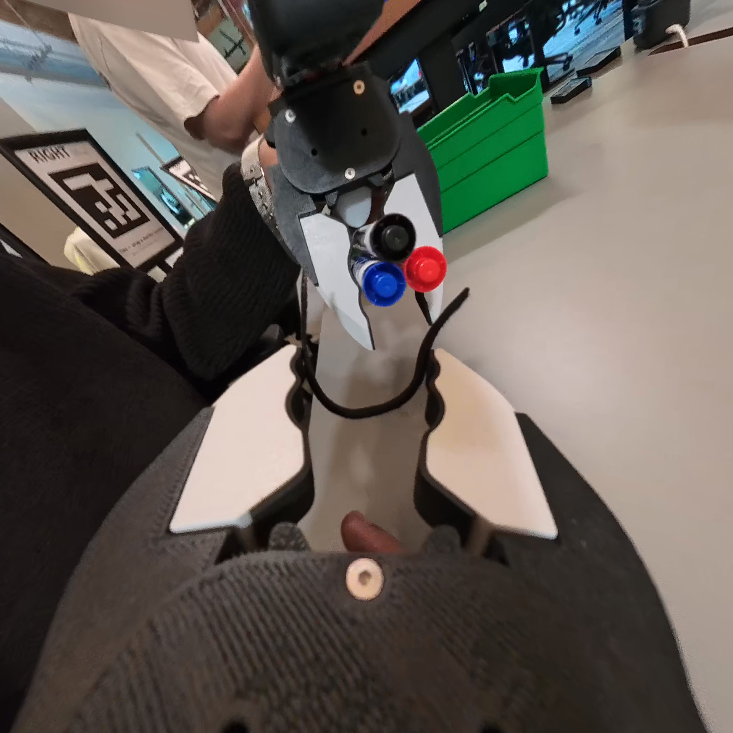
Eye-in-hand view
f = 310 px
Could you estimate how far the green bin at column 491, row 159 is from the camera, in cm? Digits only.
35.5
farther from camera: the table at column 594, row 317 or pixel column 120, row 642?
table at column 594, row 317
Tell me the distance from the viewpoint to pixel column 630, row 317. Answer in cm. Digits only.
18.8
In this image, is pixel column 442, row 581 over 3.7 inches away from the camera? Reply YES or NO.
NO
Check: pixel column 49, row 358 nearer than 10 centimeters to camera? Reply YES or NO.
NO
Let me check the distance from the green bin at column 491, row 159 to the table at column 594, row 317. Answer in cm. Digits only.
25.8
